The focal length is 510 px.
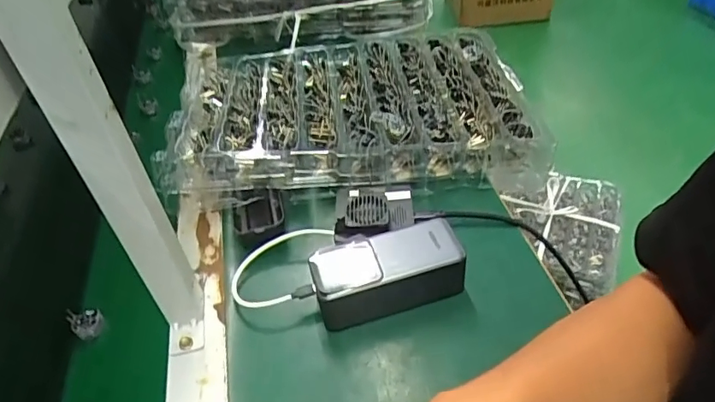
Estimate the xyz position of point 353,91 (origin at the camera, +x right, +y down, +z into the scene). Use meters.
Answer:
(-0.005, -0.131, 0.615)

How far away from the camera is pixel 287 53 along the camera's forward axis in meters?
0.693

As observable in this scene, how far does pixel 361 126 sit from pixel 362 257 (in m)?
0.164

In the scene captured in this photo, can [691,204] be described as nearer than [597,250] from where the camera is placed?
Yes

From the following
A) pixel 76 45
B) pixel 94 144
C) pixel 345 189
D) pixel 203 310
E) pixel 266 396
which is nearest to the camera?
pixel 76 45

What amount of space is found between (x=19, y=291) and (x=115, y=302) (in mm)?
220

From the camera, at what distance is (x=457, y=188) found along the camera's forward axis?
53.8 cm

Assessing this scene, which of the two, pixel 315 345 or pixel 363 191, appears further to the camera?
pixel 363 191

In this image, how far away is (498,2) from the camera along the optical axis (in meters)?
2.096

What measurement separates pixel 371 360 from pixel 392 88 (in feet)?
1.053

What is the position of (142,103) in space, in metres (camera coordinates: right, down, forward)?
(-0.303, -0.137, 0.724)

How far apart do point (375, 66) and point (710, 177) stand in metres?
0.415

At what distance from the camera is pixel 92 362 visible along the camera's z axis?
0.487 m

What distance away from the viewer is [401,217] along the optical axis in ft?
1.600

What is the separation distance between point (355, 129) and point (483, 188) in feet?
0.490

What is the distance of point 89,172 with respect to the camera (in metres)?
0.337

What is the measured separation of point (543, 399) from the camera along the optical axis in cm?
31.7

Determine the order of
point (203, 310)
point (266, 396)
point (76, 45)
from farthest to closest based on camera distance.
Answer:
point (203, 310) → point (266, 396) → point (76, 45)

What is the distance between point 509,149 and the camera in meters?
0.544

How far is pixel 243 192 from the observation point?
516 millimetres

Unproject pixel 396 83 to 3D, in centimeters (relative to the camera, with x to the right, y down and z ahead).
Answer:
(4.7, -14.1, 61.6)

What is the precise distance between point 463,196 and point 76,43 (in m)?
0.372

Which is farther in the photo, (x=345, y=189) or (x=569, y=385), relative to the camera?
(x=345, y=189)
